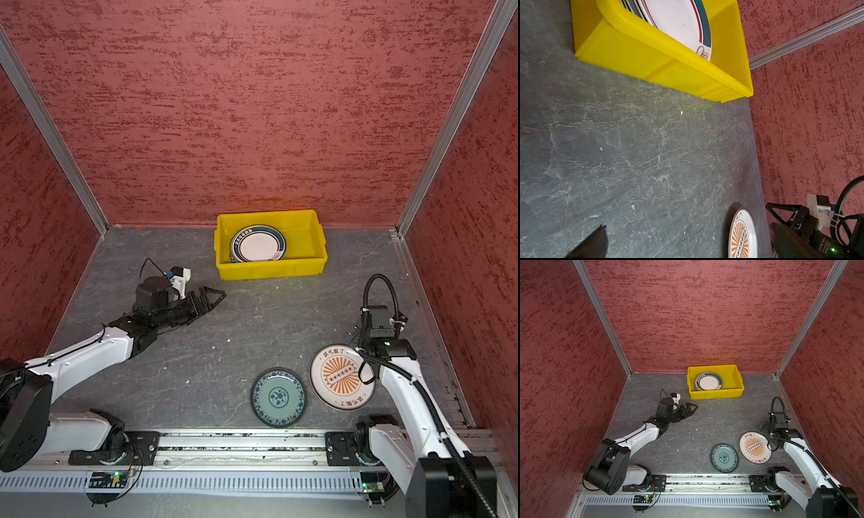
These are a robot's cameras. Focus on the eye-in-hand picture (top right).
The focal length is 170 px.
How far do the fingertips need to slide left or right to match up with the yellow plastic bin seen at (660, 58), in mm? Probably 37 millimetres to the left.
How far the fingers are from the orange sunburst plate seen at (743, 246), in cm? About 42 centimetres.
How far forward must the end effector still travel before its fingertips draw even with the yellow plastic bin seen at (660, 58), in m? 0.16 metres or so.
